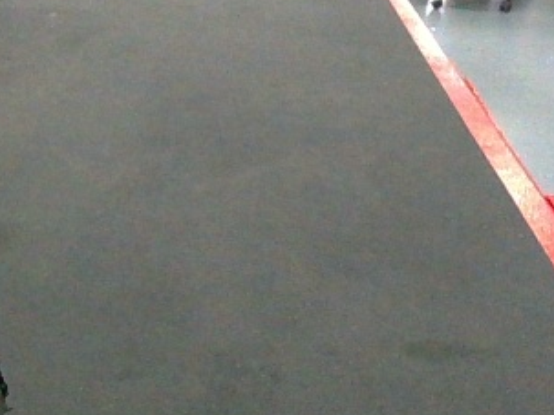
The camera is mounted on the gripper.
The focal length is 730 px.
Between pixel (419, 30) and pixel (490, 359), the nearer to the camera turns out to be pixel (490, 359).
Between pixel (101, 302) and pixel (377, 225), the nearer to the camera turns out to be pixel (101, 302).
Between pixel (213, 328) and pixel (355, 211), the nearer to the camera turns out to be pixel (213, 328).
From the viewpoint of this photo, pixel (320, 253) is 52.5 centimetres away.
